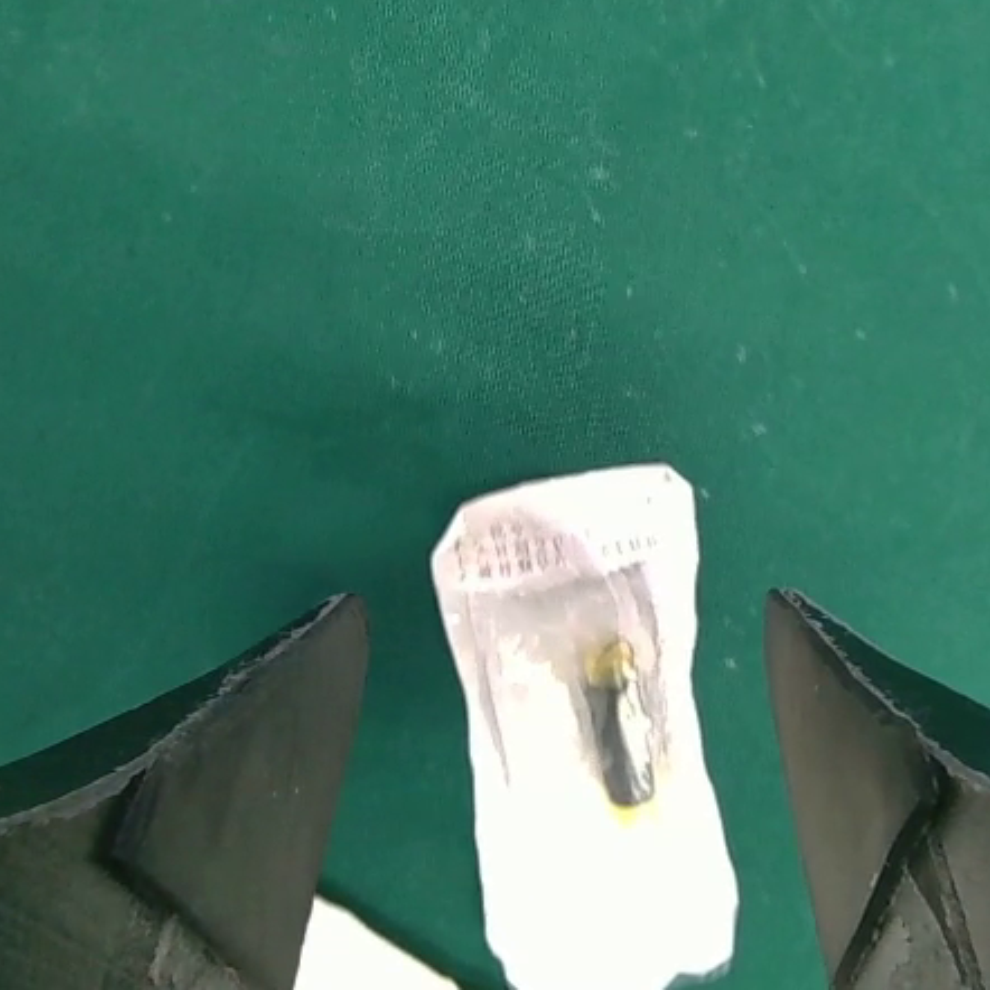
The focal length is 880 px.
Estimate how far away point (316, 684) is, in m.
0.120
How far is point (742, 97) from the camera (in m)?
0.166
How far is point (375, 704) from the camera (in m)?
0.163
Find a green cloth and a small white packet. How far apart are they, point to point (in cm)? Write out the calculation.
Green cloth: at (303, 234), depth ≈ 14.9 cm
Small white packet: at (563, 576), depth ≈ 16.7 cm
Gap in the image plane ≈ 7.5 cm
Depth gap = 16.7 - 14.9 = 1.8 cm
Distance = √(gap in the image plane² + depth gap²) = √(7.5² + 1.8²) = 7.7 cm
